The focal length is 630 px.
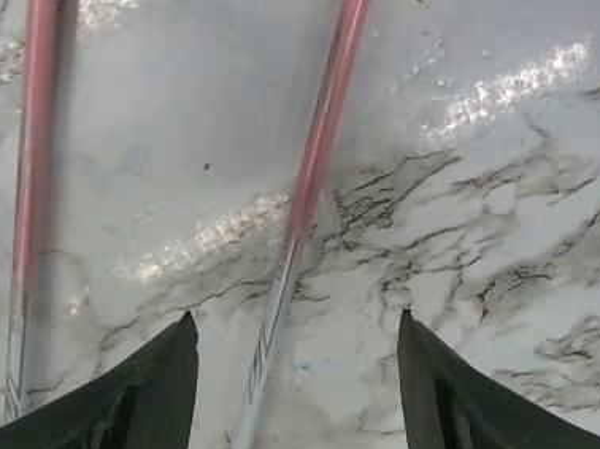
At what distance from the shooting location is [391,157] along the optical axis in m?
0.187

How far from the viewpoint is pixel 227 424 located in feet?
0.759

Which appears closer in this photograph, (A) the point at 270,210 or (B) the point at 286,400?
(A) the point at 270,210

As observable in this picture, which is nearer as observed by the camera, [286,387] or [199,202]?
[199,202]

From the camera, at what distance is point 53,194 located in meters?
0.195

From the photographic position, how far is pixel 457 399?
93mm

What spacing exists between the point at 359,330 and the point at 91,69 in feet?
0.385

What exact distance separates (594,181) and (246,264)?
11.2 cm

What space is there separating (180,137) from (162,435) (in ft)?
0.319

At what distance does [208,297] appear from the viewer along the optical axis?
0.685ft

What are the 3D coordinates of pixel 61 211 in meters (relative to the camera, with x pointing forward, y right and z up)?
(0.197, -0.075, 0.004)

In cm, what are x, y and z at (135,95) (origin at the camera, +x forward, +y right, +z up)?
(18.2, -4.7, 3.7)

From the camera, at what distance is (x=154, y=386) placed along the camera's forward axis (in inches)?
4.34

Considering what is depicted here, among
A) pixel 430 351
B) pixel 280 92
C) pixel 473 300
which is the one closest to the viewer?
pixel 430 351

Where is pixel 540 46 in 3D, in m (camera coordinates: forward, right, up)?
(0.173, 0.067, 0.049)

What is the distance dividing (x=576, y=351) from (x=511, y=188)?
0.227 feet

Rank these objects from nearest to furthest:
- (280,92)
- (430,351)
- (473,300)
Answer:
(430,351), (280,92), (473,300)

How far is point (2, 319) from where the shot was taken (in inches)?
8.44

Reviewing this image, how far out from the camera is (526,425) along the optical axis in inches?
3.22

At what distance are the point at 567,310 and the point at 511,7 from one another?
4.00 inches

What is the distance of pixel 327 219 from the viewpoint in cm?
19.6

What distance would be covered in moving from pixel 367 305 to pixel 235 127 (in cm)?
7.3

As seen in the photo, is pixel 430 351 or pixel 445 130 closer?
pixel 430 351
